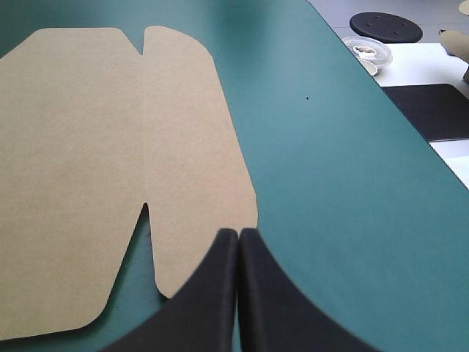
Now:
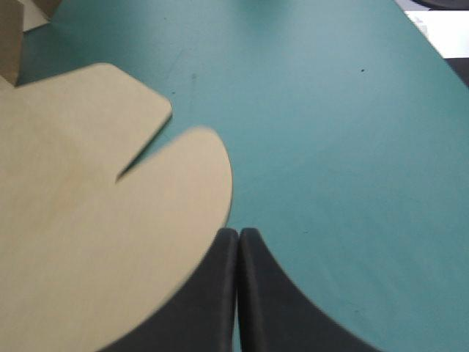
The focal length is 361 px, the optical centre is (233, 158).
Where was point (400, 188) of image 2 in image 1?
[341, 204]
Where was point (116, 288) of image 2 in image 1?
[67, 318]
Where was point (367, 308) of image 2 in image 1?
hidden
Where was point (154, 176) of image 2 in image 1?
[106, 205]
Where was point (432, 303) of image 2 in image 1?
[373, 309]
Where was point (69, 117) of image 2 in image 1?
[19, 151]
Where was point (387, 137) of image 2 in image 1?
[329, 159]
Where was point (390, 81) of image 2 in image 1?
[331, 108]
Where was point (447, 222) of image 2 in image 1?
[384, 234]
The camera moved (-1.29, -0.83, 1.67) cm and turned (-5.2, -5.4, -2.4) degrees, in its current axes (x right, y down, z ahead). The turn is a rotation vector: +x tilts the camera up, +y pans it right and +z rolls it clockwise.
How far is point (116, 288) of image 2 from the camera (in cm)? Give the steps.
Same point in image 1: (67, 318)
Lens distortion: small
Corrected for the turn = (67, 318) rotated by (5.2, 5.4, 2.4) degrees = (106, 269)
Disparity in y = 269 - 288 = -19 px
Pixels from centre = 269 - 158 = 111 px
Depth = (focal length * move down - pixels from centre * move ahead) / disparity = (361 * (-0.83) - 111 * 1.67) / (-19) = (-299.63 - 185.37) / (-19) = -485 / (-19) = 25.5 cm
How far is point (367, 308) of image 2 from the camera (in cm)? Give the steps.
Same point in image 1: hidden, so can't triangulate
Depth ≈ 25.1 cm
